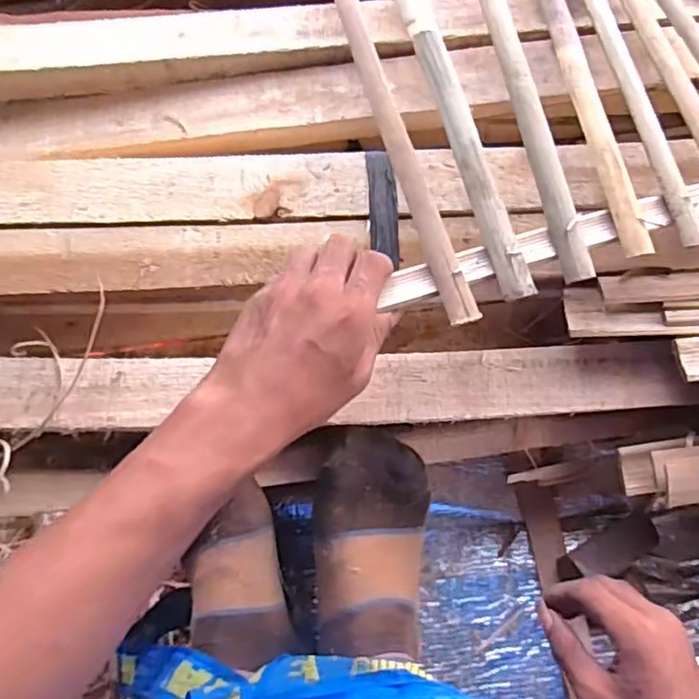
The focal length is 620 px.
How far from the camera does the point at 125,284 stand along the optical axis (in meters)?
0.46

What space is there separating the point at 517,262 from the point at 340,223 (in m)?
0.14

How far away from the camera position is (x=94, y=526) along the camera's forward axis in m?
0.30

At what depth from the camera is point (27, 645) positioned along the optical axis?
280mm

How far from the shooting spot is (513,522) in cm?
52.6

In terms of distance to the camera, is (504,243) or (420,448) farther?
(420,448)

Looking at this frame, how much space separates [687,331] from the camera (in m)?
0.42

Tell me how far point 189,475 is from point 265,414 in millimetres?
46

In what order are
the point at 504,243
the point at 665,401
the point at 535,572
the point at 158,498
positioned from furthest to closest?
the point at 535,572, the point at 665,401, the point at 504,243, the point at 158,498

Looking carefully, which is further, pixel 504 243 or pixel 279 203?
pixel 279 203

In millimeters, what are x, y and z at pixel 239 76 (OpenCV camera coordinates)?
(-84, -217, 492)

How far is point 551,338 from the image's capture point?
0.48m

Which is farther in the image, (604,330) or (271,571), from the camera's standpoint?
(271,571)

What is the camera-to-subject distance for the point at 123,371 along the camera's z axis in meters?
0.48

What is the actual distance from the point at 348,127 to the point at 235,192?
99 mm

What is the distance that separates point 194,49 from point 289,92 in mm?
75

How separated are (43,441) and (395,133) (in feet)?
1.12

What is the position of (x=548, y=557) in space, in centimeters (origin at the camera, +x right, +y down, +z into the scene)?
(16.5, 16.8, 51.0)

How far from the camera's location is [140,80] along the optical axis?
0.49 meters

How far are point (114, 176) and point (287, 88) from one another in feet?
0.47

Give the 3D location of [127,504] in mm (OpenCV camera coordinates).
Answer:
(-98, 68, 312)

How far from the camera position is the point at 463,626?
51.1cm

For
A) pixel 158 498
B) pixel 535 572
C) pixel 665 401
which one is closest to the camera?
pixel 158 498
